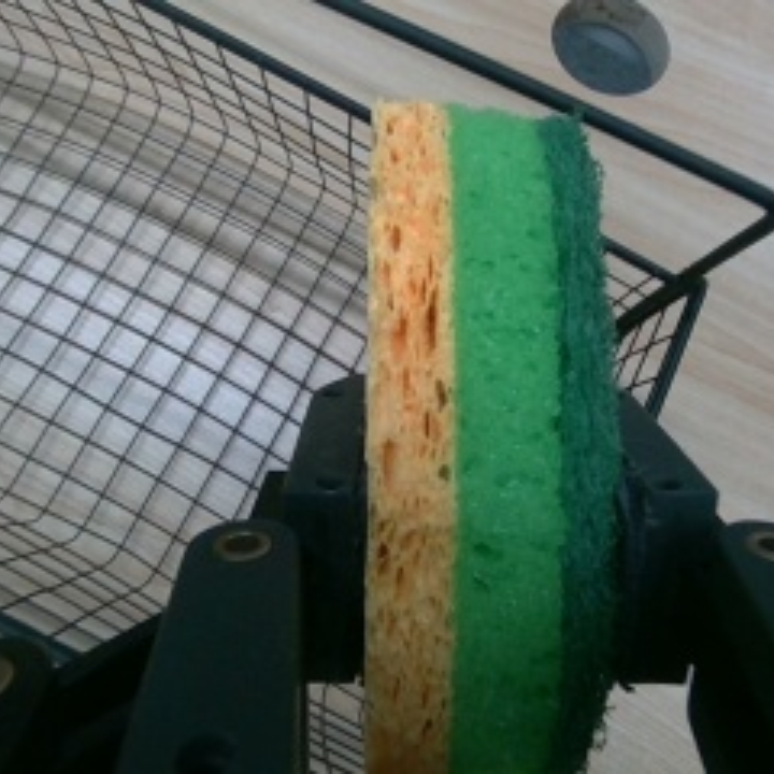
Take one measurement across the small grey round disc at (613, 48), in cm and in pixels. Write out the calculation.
Actual size ≈ 4.9 cm
Edges: (553, 48), (669, 48)
Apparent size = 669 - 553 = 116 px
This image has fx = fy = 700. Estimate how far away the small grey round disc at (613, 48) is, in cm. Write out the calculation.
Distance = focal length * actual size / apparent size = 700 * 4.9 / 116 = 29.6 cm
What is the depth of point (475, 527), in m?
0.071
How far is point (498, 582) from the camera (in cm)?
7.1
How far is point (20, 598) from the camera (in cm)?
21.4
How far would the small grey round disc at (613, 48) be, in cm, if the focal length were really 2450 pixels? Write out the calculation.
Distance = focal length * actual size / apparent size = 2450 * 4.9 / 116 = 103.5 cm
